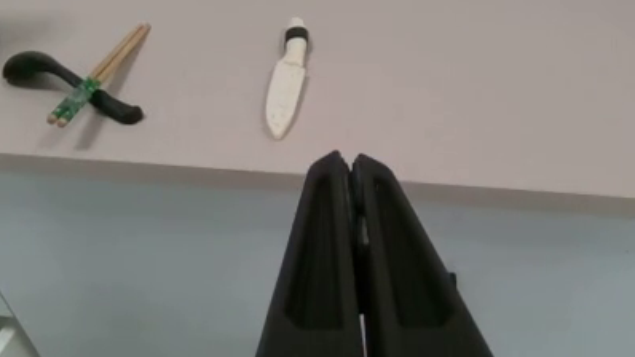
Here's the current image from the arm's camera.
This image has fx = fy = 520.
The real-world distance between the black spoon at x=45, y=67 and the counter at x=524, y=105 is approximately 40.5 cm.
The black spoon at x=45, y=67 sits 44.2 cm from the camera.
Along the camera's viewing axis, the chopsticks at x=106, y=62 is 46.6 cm out.
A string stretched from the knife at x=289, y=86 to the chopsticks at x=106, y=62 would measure 17.1 cm.
